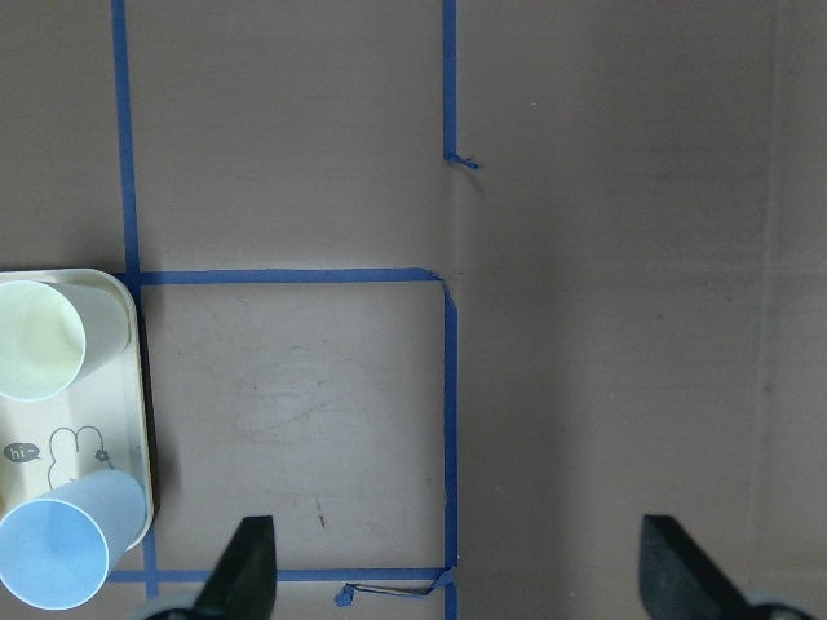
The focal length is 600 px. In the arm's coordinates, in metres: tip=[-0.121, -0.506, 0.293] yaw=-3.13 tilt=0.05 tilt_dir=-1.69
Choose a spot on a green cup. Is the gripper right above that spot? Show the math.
Green cup: pixel (38, 339)
Spot straight below the gripper: (433, 364)
Offset right in the image ≈ -0.303 m
Offset up in the image ≈ 0.027 m
Image right, in the arm's axes = (cos(yaw), sin(yaw)) = (cos(-3.13), sin(-3.13)) = (-1.000, -0.012)
Image up, in the arm's axes = (-sin(yaw), cos(yaw)) = (0.012, -1.000)
Move = offset right × image right + offset up × image up = -0.303 × (-1.000, -0.012) + 0.027 × (0.012, -1.000) = (0.303, -0.023) m
Target = tip + move = (-0.121, -0.506) + (0.303, -0.023) = (0.182, -0.529) m
Distance to move = √(0.303² + (-0.023)²) = 0.304 m
Lined up (within 0.02 m)? 0.304 ≥ 0.02, so no
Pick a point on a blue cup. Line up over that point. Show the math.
Blue cup: pixel (51, 568)
Spot straight below the gripper: (433, 364)
Offset right in the image ≈ -0.277 m
Offset up in the image ≈ -0.135 m
Image right, in the arm's axes = (cos(yaw), sin(yaw)) = (cos(-3.13), sin(-3.13)) = (-1.000, -0.012)
Image up, in the arm's axes = (-sin(yaw), cos(yaw)) = (0.012, -1.000)
Move = offset right × image right + offset up × image up = -0.277 × (-1.000, -0.012) + (-0.135) × (0.012, -1.000) = (0.275, 0.138) m
Target = tip + move = (-0.121, -0.506) + (0.275, 0.138) = (0.154, -0.368) m
Distance to move = √(0.275² + 0.138²) = 0.308 m
Lined up before moving (within 0.02 m)? 0.308 ≥ 0.02, so no
